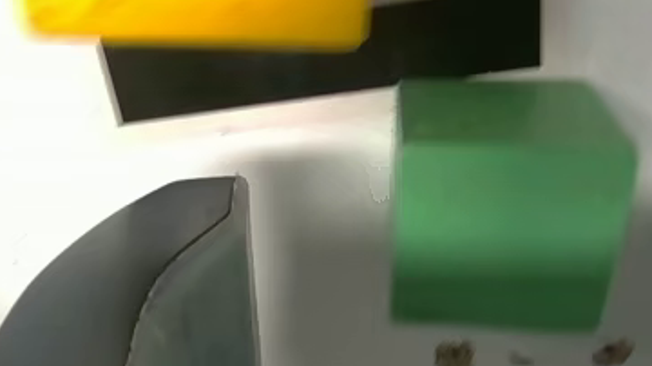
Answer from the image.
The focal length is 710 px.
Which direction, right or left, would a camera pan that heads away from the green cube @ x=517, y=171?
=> left
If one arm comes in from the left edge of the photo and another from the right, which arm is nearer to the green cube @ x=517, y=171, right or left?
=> right
